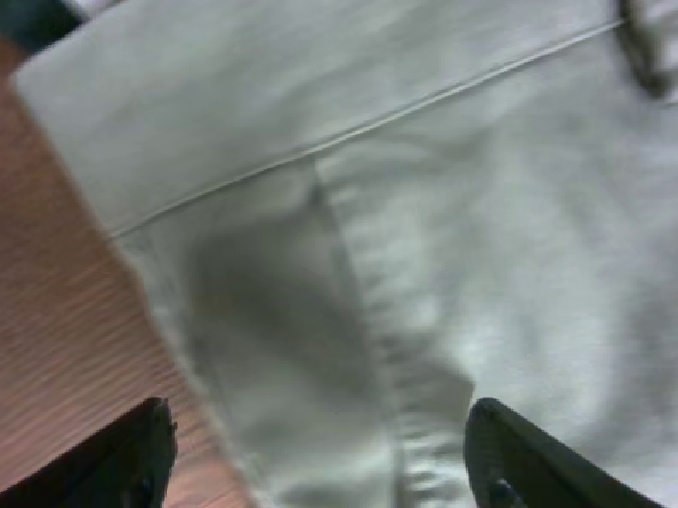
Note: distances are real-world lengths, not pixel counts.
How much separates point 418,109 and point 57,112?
9.2 cm

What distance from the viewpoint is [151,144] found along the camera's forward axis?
4.55 inches

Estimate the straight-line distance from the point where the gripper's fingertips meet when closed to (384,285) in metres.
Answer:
0.042

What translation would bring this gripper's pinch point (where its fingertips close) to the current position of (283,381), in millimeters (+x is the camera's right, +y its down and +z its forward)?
(-11, 1, 33)

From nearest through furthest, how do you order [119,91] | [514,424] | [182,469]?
[514,424], [119,91], [182,469]

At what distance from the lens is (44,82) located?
11.0 cm

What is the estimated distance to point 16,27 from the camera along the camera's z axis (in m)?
0.104

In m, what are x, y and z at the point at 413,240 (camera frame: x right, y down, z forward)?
(0.020, -0.004, 0.123)

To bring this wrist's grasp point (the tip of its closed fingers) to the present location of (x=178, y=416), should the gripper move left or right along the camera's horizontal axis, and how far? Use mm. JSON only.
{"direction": "left", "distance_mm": 42}

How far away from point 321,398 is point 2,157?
10.5cm

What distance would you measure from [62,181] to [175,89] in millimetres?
38

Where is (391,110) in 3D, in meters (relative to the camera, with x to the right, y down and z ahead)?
(0.014, -0.037, 0.119)

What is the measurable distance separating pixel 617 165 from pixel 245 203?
0.324ft

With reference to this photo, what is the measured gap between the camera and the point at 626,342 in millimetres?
127

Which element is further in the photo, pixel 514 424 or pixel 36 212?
pixel 36 212

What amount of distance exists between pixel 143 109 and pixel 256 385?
80mm

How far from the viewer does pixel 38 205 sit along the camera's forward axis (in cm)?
11.5

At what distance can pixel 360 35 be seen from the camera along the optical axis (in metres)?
0.114

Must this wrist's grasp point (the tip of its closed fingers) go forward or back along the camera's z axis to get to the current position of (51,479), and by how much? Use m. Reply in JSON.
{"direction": "back", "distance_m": 0.036}

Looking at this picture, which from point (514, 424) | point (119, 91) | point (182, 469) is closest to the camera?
point (514, 424)

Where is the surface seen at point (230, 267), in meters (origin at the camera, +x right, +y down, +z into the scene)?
(-0.029, 0.004, 0.122)

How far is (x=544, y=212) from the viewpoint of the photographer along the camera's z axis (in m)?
0.124

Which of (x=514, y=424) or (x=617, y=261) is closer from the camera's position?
(x=514, y=424)

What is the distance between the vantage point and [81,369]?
0.123 meters

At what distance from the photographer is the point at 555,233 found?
0.125 metres

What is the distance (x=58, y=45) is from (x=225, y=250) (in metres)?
0.064
